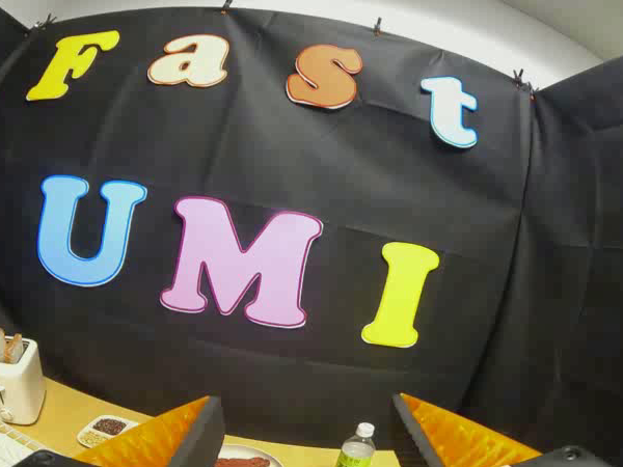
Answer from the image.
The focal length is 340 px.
Which one is less deep in the scene, the bottle at (351,463) or point (268,350)?
bottle at (351,463)
depth of point (453,129)
Answer in millimeters. Digits only.
903
Let me know the depth of point (331,173). Answer in millimeters. Digits only.
840
Based on this photo, what's the distance between point (120,150) and the bottle at (351,463) in millimeters? Digits only.
948
Give me the range from the camera to point (120,150). Answer in millimeters. Digits only.
762
Estimate the distance between the camera and point (198,272). Answer in millimeters. Digits only.
769
Estimate, in the real 3D scene, the distance from point (453,129) to point (383,257). Answer in millimeters. Digits only.
492
